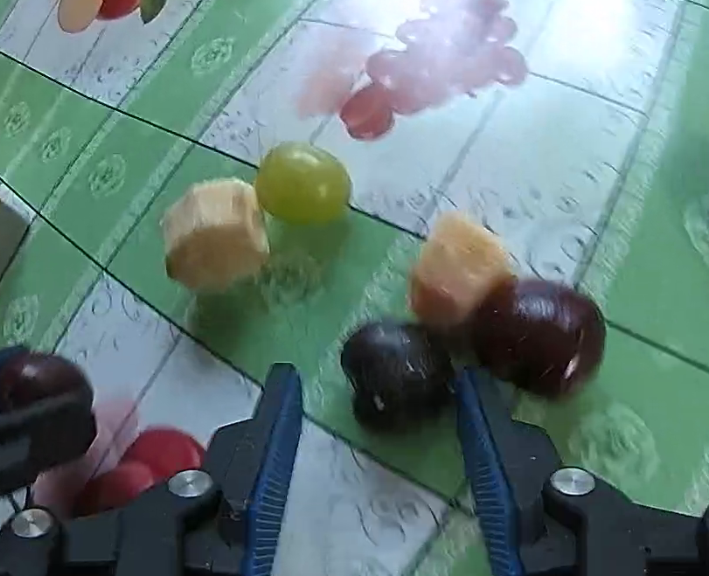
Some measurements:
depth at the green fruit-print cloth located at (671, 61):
149mm
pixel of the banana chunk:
(457, 280)
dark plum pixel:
(396, 385)
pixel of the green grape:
(302, 183)
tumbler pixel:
not in the image
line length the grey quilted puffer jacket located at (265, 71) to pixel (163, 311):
grey quilted puffer jacket not visible
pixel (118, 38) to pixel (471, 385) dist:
236mm
